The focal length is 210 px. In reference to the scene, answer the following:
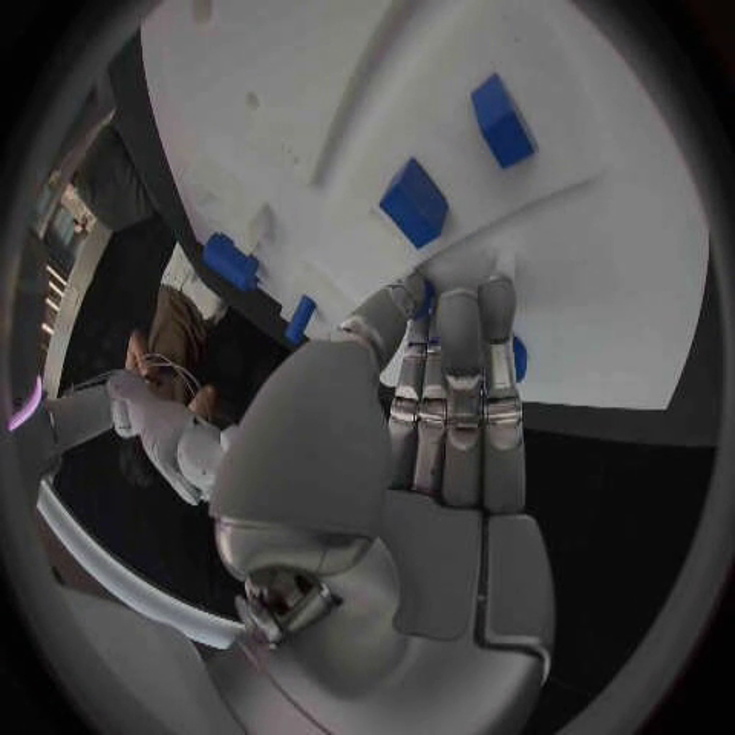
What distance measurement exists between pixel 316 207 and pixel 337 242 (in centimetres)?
2.4

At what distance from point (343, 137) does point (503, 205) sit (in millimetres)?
67

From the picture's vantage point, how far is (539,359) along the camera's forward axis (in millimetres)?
114

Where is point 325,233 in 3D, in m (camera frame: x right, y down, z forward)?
(-0.029, -0.070, 0.123)

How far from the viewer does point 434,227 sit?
6.1cm

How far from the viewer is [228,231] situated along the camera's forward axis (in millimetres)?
156

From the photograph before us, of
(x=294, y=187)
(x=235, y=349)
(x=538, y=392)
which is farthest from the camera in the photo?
(x=235, y=349)

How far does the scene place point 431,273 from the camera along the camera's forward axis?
0.362ft

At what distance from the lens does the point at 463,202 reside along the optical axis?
0.063 meters

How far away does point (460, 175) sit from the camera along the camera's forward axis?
5.5 centimetres

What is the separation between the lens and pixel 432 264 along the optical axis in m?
0.104

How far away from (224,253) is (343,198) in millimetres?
161

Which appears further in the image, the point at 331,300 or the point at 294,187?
the point at 331,300

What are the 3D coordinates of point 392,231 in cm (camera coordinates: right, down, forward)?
(1.1, -5.3, 9.3)

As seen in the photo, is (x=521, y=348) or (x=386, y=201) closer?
(x=386, y=201)

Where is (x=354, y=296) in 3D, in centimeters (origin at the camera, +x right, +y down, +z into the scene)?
(-1.4, -4.8, 17.1)

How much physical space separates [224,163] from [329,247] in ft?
0.295

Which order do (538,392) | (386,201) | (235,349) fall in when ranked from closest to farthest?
(386,201)
(538,392)
(235,349)

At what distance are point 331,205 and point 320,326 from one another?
0.150 metres

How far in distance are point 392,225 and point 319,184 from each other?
45 mm

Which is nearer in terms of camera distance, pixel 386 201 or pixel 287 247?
pixel 386 201

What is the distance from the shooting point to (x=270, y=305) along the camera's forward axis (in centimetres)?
36.7

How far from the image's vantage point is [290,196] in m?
0.106
